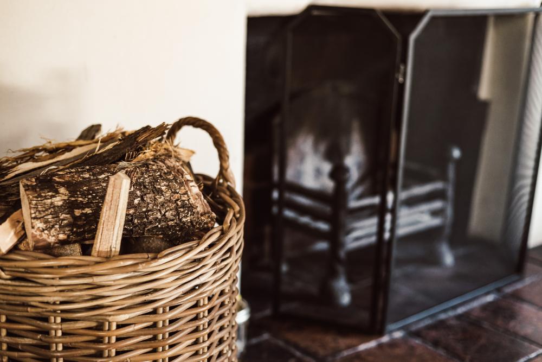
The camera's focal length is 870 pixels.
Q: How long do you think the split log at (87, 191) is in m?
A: 0.26 metres.
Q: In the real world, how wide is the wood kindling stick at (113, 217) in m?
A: 0.03 metres.
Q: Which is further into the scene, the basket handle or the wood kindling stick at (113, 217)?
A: The basket handle.
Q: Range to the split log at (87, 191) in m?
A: 1.23 metres.
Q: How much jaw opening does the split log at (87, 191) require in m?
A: 0.10 metres.
